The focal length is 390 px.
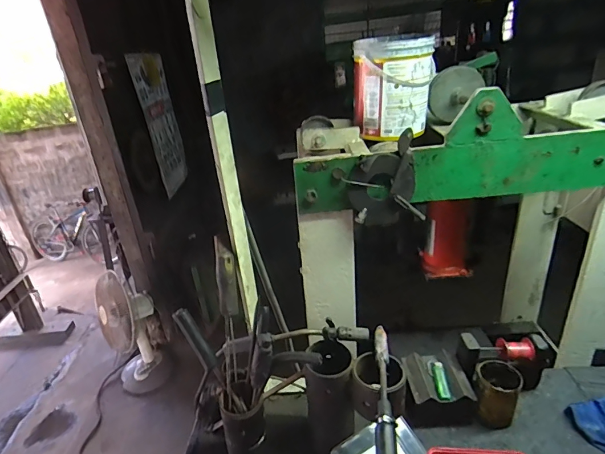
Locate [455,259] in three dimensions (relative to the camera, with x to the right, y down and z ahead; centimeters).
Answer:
(41.8, 9.0, 111.1)

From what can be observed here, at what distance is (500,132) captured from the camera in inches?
31.70

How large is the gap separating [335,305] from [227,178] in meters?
0.51

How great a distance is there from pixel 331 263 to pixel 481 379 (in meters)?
0.39

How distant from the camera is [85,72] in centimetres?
161.8

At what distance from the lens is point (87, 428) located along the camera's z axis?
6.126ft

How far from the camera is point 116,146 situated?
180.7 cm

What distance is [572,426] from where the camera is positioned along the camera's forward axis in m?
0.83

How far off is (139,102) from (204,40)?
1738 millimetres

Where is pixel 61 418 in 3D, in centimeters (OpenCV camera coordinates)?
(-149.6, 118.4, 228.2)

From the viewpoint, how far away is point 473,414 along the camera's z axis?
2.876 ft

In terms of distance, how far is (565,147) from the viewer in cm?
83.7

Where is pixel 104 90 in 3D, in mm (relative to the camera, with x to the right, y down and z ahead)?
(-889, -607, 1652)

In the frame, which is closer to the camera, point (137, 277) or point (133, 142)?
point (133, 142)

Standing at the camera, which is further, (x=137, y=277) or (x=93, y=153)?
(x=137, y=277)

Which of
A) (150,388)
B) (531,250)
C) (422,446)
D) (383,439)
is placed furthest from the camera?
(150,388)

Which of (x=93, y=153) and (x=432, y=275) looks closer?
(x=432, y=275)

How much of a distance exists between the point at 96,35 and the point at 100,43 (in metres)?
0.03

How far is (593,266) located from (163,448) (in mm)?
1836

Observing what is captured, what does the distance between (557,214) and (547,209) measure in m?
0.04

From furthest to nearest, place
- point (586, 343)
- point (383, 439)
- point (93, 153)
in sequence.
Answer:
point (93, 153) → point (586, 343) → point (383, 439)

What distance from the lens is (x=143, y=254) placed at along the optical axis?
2097mm

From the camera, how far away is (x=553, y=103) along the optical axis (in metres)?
0.99
